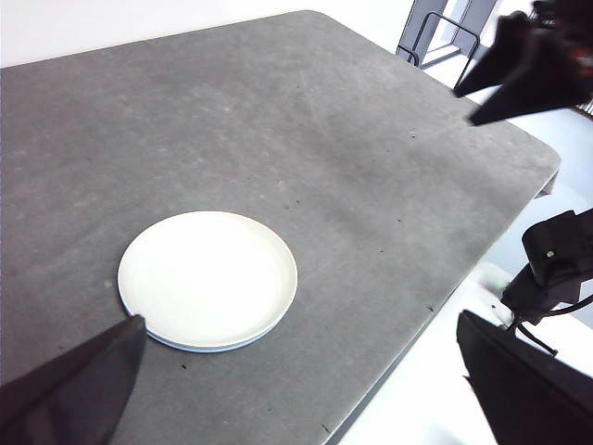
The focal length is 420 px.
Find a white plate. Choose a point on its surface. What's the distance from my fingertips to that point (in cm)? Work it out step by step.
Where the fingertips would meet: pixel (306, 323), depth ≈ 12.3 cm
White plate: pixel (208, 277), depth ≈ 51.8 cm
Ahead = object depth − fingertip depth = 51.8 − 12.3 = 39.5 cm
Right of the fingertips ≈ -11.7 cm
Down from the fingertips ≈ 3.8 cm
Total distance = √(ahead² + right² + down²) = √(39.5² + (-11.7)² + 3.8²) = 41.4 cm
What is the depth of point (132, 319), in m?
0.118
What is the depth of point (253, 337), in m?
0.467
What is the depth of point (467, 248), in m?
0.660
